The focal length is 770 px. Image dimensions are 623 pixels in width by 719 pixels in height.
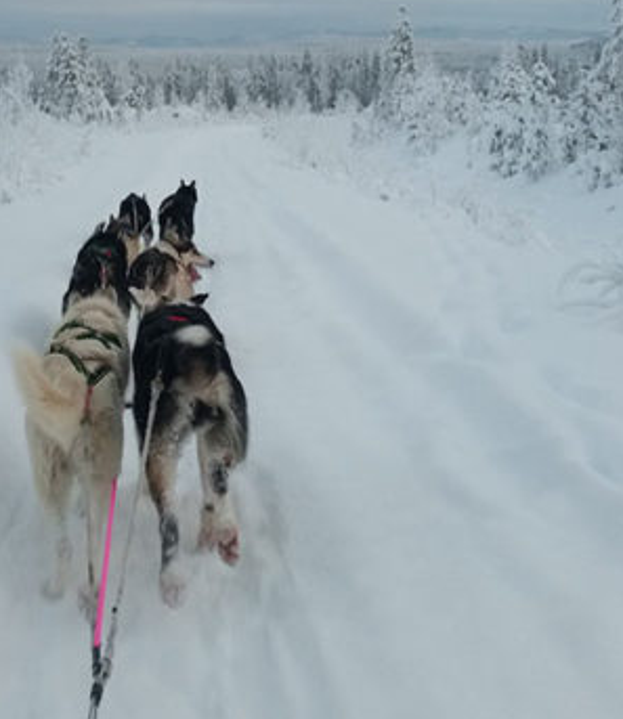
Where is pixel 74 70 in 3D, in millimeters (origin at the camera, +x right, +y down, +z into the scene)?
(-18101, -22130, 54971)

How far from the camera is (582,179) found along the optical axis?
2738 centimetres

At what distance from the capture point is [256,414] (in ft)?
16.1

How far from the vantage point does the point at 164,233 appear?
324 inches

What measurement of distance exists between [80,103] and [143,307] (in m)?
55.0

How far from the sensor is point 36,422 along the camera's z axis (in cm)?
296

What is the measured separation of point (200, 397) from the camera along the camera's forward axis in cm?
333

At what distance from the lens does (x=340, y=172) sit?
22.4 m

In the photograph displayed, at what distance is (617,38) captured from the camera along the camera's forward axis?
2615cm

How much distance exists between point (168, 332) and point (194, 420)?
18.1 inches

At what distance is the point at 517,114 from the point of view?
31.3m

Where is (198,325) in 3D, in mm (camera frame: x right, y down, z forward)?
(-541, -160, 3565)

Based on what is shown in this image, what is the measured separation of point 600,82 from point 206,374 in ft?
89.8

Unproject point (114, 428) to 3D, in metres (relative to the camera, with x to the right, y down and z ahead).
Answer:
(-0.88, 0.31, 3.34)

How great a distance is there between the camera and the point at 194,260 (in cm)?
659
